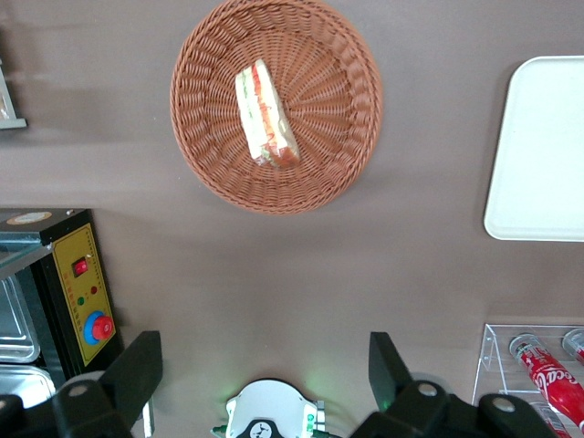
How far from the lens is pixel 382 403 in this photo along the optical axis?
4.83 inches

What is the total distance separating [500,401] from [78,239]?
2.111 feet

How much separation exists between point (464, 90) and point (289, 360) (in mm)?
557

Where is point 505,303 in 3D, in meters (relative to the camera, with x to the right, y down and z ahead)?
(0.365, 0.137, 0.606)

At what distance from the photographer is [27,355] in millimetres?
582

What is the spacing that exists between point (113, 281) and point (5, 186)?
247 millimetres

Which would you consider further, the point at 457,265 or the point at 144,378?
the point at 457,265

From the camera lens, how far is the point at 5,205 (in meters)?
0.634

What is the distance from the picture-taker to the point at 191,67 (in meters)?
0.482

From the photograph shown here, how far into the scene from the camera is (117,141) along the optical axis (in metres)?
0.574

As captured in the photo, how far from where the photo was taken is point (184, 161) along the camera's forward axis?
0.575 meters

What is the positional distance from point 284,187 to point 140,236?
0.282 m

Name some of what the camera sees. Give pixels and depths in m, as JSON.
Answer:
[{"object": "sandwich", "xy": [265, 113], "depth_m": 0.443}, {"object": "round basket", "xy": [338, 109], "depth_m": 0.517}]

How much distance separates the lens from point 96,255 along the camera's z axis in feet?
2.069

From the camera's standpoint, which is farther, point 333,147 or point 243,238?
point 243,238

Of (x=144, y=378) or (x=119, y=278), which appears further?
(x=119, y=278)

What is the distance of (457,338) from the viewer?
64.0 centimetres

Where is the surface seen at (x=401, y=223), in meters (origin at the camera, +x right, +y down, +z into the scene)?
(0.173, -0.001, 0.575)
